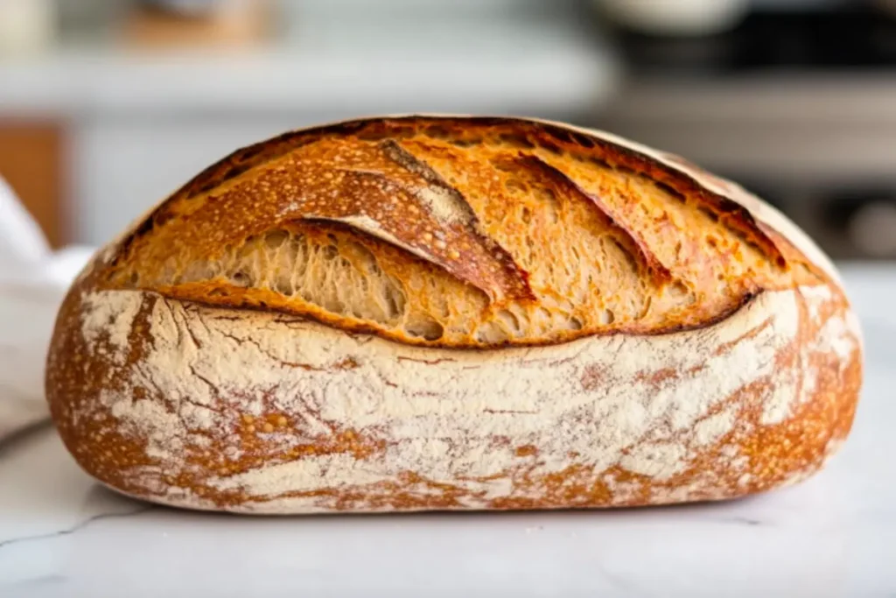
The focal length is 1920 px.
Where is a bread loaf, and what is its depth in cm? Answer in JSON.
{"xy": [454, 330], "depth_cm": 61.5}
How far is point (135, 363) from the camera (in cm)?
61.4
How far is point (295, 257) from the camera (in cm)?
62.4
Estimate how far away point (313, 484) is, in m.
0.621
